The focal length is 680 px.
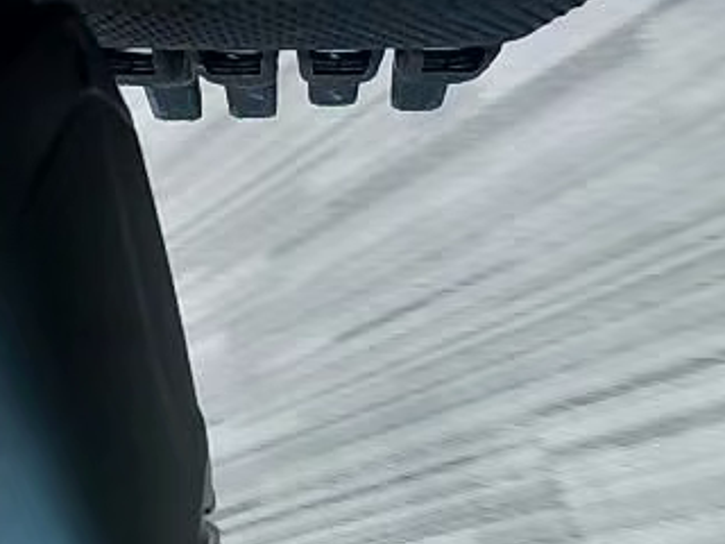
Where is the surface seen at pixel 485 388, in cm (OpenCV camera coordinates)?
(11.1, 10.6, 64.4)

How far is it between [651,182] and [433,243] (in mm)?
198

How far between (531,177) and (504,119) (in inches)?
2.46

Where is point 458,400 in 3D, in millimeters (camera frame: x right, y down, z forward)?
(89, 119, 658)

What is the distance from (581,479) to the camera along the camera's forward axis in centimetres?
60.0

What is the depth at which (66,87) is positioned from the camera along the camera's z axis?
4.8 centimetres

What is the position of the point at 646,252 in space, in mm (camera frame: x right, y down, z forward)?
(229, -17, 577)

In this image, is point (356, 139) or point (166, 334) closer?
point (166, 334)

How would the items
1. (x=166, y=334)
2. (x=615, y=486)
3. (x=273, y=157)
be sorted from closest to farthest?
(x=166, y=334) → (x=615, y=486) → (x=273, y=157)

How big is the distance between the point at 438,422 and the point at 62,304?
0.645m

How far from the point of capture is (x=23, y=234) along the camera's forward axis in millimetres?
43

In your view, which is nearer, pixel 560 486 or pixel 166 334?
pixel 166 334

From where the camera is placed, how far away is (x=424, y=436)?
2.219ft

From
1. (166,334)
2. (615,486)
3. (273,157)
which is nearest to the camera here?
(166,334)

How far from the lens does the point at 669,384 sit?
0.565 metres

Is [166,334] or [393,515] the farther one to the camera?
[393,515]

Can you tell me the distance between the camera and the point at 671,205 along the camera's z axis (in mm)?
569

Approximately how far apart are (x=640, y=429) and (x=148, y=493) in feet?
1.910

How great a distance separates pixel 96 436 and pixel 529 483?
0.620 meters

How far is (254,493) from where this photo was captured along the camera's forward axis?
30.91 inches

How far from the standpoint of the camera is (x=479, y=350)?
649 mm

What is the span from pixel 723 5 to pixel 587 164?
15.4 cm

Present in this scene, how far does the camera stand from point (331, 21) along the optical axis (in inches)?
2.84
